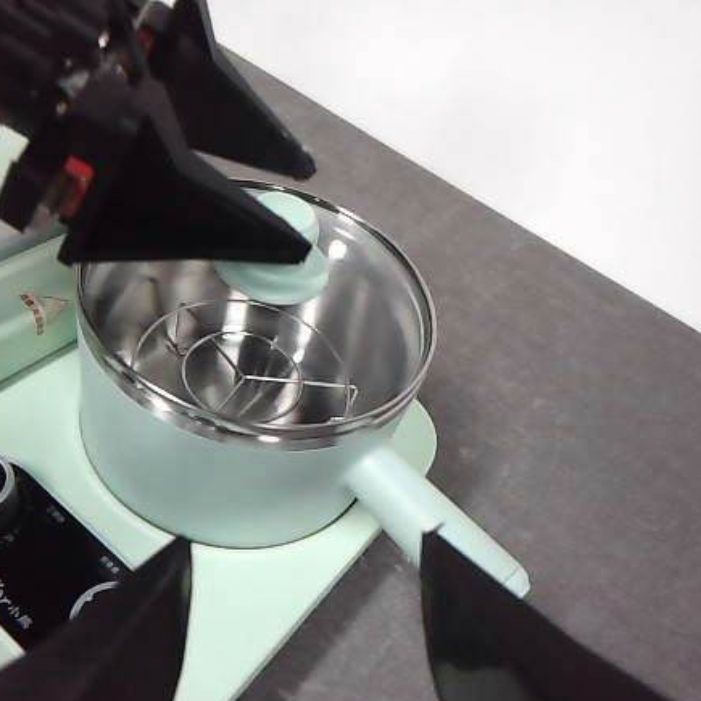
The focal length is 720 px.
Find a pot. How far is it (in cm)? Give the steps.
Location: (247, 387)
Edges: (104, 484), (424, 374)
Size in pixels = sqrt((424 - 104)^2 + (484 - 374)^2) = 338 px
Physical size: about 15.2 cm
Depth = focal length * physical size / size in pixels = 720 * 15.2 / 338 = 32.4 cm
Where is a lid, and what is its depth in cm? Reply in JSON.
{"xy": [229, 361], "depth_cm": 36.3}
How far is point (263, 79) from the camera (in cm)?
75.2
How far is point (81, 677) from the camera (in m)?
0.079
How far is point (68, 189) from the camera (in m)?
0.231
